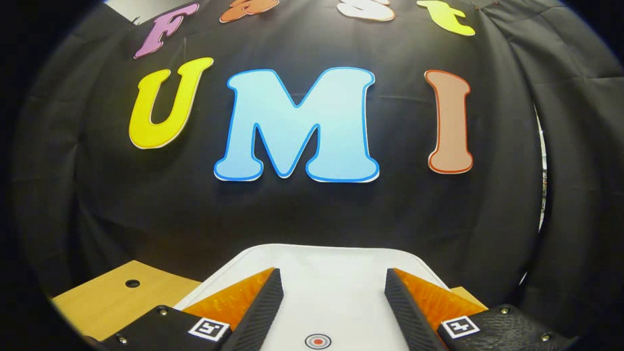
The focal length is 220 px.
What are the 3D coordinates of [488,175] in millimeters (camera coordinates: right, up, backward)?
(468, 6, -429)

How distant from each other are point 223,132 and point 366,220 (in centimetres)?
38.9

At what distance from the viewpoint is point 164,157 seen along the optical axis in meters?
0.468

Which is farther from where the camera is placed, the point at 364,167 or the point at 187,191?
the point at 187,191

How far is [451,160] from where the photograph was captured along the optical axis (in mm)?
430

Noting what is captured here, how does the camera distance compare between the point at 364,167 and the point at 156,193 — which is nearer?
the point at 364,167

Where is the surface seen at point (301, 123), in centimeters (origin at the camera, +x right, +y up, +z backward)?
(-2.3, 11.9, -42.4)

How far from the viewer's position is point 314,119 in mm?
422

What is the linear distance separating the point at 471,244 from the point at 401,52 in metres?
0.620

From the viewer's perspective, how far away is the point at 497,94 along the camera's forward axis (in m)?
0.410

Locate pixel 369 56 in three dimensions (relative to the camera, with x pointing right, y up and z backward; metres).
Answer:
(0.132, 0.335, -0.438)

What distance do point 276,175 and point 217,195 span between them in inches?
6.06

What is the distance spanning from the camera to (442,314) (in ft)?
0.229

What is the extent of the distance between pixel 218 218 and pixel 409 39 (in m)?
0.729

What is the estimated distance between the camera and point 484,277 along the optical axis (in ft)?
1.385

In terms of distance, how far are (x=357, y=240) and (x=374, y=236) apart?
1.56 inches

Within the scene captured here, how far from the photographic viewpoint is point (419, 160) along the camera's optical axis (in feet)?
1.414

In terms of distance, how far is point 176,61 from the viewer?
48.1 cm

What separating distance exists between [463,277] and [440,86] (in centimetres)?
61.6

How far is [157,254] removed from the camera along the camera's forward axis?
0.500 m

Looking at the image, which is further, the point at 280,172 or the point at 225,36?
the point at 225,36
